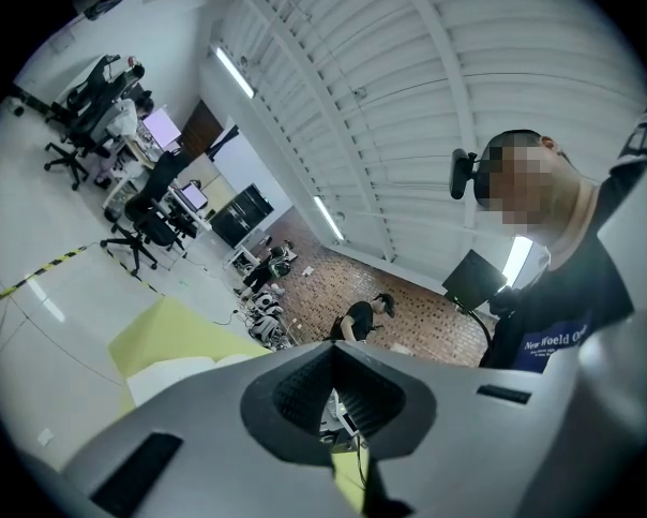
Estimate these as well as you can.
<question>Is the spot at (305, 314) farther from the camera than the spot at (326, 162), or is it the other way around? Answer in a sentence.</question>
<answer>Of the spot at (305, 314) and the spot at (326, 162), the one farther from the camera is the spot at (305, 314).</answer>
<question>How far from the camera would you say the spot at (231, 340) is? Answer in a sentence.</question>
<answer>The camera sees the spot at (231, 340) at a depth of 0.51 metres.</answer>
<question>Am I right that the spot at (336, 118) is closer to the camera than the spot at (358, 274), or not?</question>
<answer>Yes.</answer>
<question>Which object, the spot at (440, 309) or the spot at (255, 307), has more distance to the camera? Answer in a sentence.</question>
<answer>Of the spot at (440, 309) and the spot at (255, 307), the camera is farther from the spot at (255, 307).</answer>
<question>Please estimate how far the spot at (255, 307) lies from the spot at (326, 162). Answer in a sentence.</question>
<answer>In the real scene, the spot at (255, 307) and the spot at (326, 162) are separated by 3.39 metres, point to point.</answer>
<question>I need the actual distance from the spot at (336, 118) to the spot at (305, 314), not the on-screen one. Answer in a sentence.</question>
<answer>The vector from the spot at (336, 118) to the spot at (305, 314) has a length of 3.75 metres.</answer>
